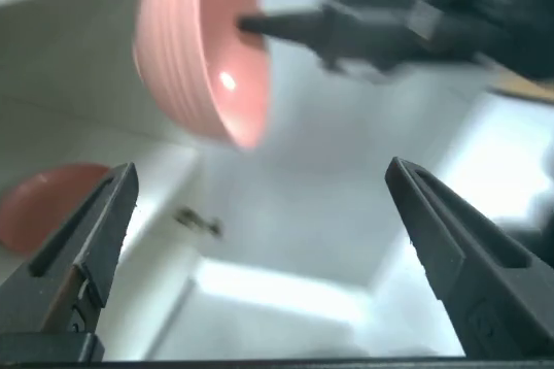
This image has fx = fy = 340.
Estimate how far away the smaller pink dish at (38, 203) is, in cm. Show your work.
Real size ≈ 16.3 cm
Edges: (1, 243), (76, 163)
Size in pixels = √((76 - 1)² + (243 - 163)²) = 110 px
Depth = focal length × real size / size in pixels = 340 × 16.3 / 110 = 50.4 cm
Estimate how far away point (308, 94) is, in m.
0.510
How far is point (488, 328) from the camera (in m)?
0.075
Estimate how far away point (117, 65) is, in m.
0.572
